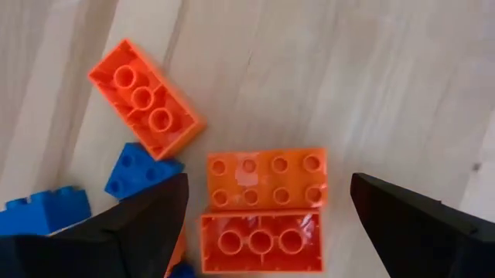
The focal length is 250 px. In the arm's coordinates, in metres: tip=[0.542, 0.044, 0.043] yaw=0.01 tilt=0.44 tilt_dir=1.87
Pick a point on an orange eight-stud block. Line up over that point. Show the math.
Orange eight-stud block: at (265, 179)
Where the gripper would land: (275, 178)
Gap right in the picture ~ -0.005 m
Gap up in the picture ~ 0.000 m
Picture right, in the arm's axes = (cos(yaw), sin(yaw)) = (cos(0.01), sin(0.01)) = (1.000, 0.010)
Picture up, in the arm's axes = (-sin(yaw), cos(yaw)) = (-0.010, 1.000)
Move = gap right * picture right + gap up * picture up = -0.005 * (1.000, 0.010) + 0.000 * (-0.010, 1.000) = (-0.005, 0.000) m
Goal = tip + move = (0.542, 0.044) + (-0.005, 0.000) = (0.537, 0.044) m
Distance to move = sqrt((-0.005)**2 + 0.000**2) = 0.005 m
Lined up before moving (within 0.02 m)? 0.005 < 0.02, so yes
